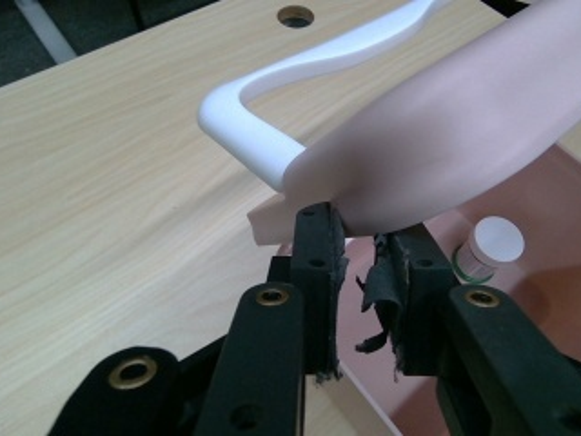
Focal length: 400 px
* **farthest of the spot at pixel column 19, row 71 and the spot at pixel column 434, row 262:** spot at pixel column 19, row 71
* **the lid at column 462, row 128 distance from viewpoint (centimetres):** 7.9
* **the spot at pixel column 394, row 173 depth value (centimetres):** 8.8
